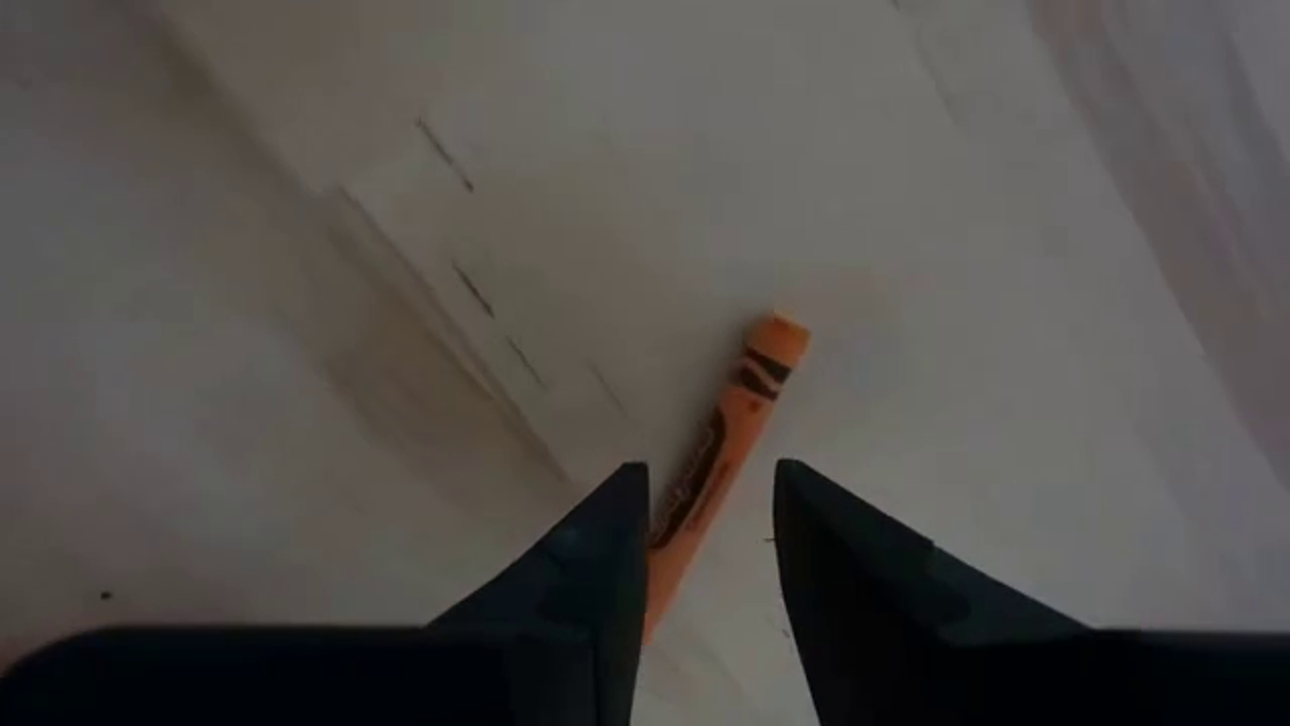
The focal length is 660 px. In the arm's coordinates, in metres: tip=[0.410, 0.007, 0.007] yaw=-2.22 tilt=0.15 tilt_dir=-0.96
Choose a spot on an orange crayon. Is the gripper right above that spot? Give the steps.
Orange crayon: at (730, 412)
Where the gripper would land: (708, 459)
Offset right in the picture: about 0.003 m
Offset up in the picture: about 0.009 m
Picture right, in the arm's axes = (cos(yaw), sin(yaw)) = (cos(-2.22), sin(-2.22)) = (-0.605, -0.797)
Picture up, in the arm's axes = (-sin(yaw), cos(yaw)) = (0.797, -0.605)
Move = offset right * picture right + offset up * picture up = 0.003 * (-0.605, -0.797) + 0.009 * (0.797, -0.605) = (0.005, -0.008) m
New position = tip + move = (0.410, 0.007) + (0.005, -0.008) = (0.415, -0.001) m
Length of the move = sqrt(0.005^2 + (-0.008)^2) = 0.009 m
Lined up (within 0.02 m)? 0.009 < 0.02, so yes
